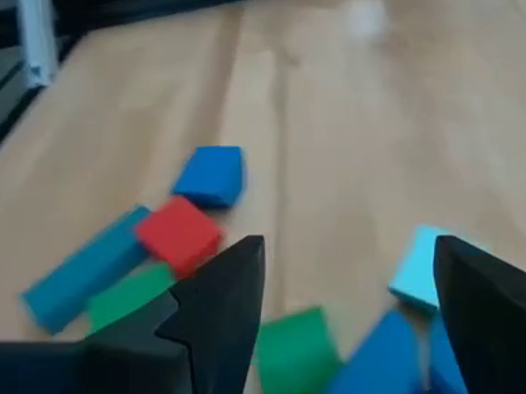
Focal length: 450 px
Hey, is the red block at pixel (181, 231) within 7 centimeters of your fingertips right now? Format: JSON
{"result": false}
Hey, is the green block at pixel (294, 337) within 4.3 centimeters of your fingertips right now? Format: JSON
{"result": false}
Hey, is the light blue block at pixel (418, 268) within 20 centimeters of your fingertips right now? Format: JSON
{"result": true}
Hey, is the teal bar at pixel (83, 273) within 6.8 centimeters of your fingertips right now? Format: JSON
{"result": false}
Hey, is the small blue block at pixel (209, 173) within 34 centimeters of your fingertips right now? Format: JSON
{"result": true}
